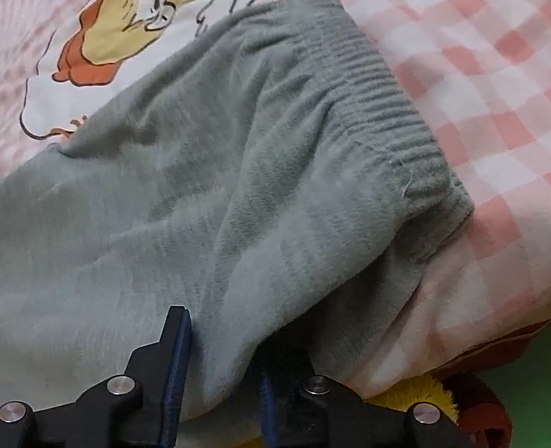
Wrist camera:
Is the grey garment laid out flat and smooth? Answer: No, it is rumpled, with part of it folded over on itself.
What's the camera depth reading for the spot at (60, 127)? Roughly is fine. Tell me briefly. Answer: 23 centimetres from the camera.
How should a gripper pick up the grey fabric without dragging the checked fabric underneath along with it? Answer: Pinch only the raised fold of the grey fabric and lift it slowly, keeping the fingertips clear of the layer below.
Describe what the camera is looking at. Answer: A rumpled grey fabric item with a ribbed band lies on pink and white checked fabric that has a cartoon print. The black gripper fingers are at the bottom of the view, close to the grey fabric. Something yellow and fuzzy and a patch of green show near the lower right.
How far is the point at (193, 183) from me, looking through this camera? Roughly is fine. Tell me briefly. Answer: 14 centimetres.
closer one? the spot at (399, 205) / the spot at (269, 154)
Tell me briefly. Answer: The spot at (399, 205).
